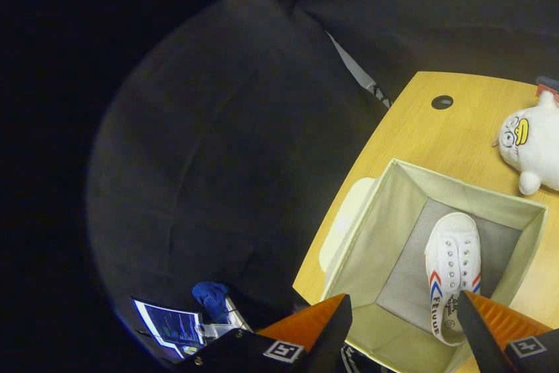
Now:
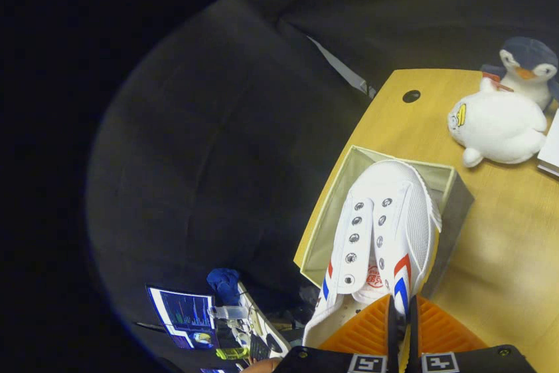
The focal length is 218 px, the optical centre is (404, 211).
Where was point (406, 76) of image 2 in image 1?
[434, 79]
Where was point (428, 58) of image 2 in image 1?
[461, 61]
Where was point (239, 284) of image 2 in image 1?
[228, 301]
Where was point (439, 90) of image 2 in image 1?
[475, 99]
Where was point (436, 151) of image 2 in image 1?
[479, 169]
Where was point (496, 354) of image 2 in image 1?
on the gripper
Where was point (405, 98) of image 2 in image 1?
[434, 103]
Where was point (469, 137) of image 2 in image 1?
[530, 160]
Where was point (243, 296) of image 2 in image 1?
[232, 313]
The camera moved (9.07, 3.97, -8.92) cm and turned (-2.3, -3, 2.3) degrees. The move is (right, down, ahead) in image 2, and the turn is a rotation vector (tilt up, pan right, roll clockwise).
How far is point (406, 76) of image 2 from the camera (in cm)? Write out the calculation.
Match in image 1: (434, 79)
Lens distortion: too large to triangulate
Depth by eye: about 61.2 cm
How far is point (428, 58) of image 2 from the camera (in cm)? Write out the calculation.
Match in image 1: (461, 61)
Lens distortion: too large to triangulate
Depth by eye: about 53.4 cm
